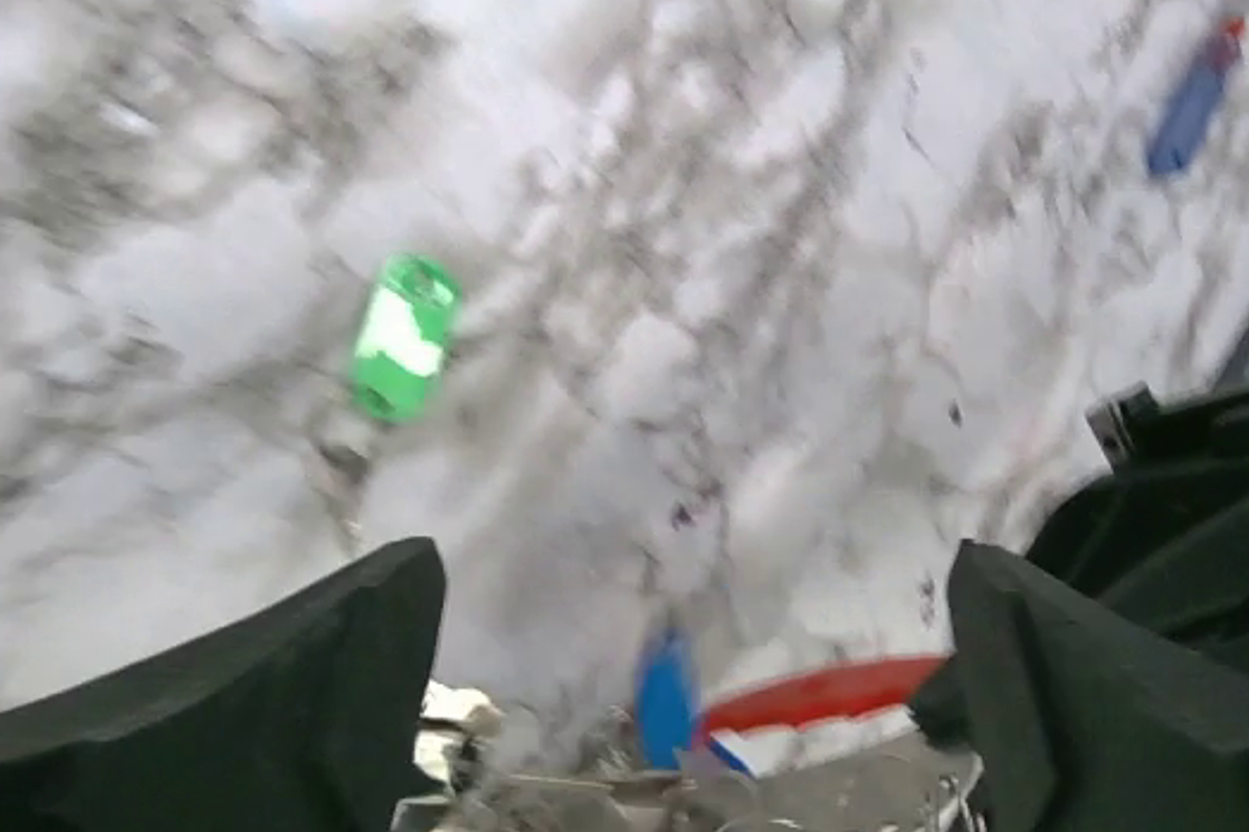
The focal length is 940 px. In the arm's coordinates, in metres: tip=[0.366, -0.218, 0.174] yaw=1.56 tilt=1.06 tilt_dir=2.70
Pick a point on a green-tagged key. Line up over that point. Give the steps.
Green-tagged key: at (413, 303)
Spot straight below the gripper: (402, 532)
Error right in the image: about 0.001 m
Error up in the image: about 0.066 m
Image right, in the arm's axes = (cos(yaw), sin(yaw)) = (cos(1.56), sin(1.56)) = (0.011, 1.000)
Image up, in the arm's axes = (-sin(yaw), cos(yaw)) = (-1.000, 0.011)
Move = error right * image right + error up * image up = 0.001 * (0.011, 1.000) + 0.066 * (-1.000, 0.011) = (-0.066, 0.002) m
New position = tip + move = (0.366, -0.218) + (-0.066, 0.002) = (0.300, -0.216) m
Distance to move = sqrt((-0.066)^2 + 0.002^2) = 0.066 m
Lined up to begin with (within 0.02 m)? 0.066 >= 0.02, so no
